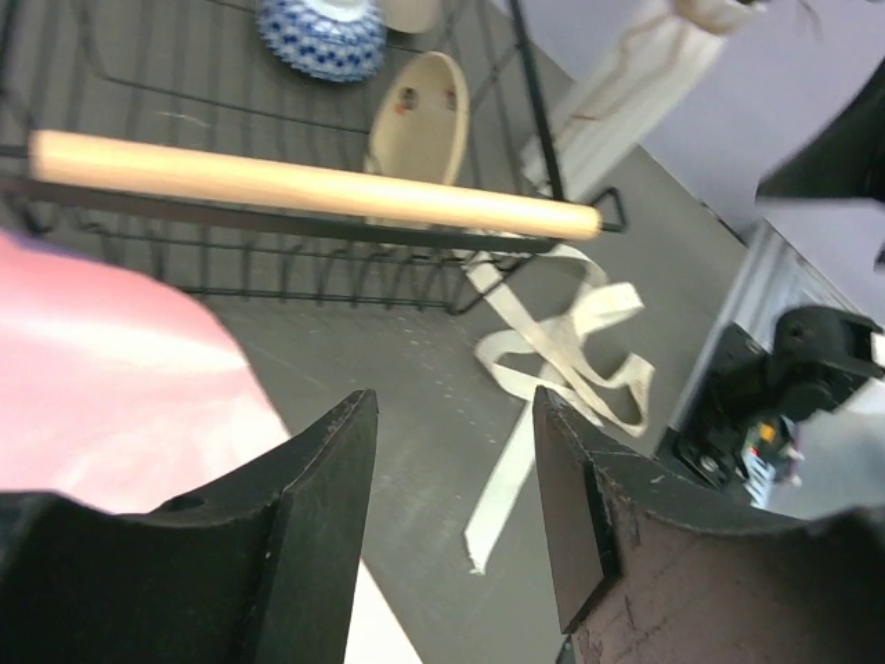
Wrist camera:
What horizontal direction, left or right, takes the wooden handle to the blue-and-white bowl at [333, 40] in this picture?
Right.
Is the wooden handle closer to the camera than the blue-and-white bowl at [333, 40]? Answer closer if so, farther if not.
Closer.
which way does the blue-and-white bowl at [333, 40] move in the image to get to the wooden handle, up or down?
Down.
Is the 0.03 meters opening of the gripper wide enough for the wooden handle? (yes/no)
Yes.
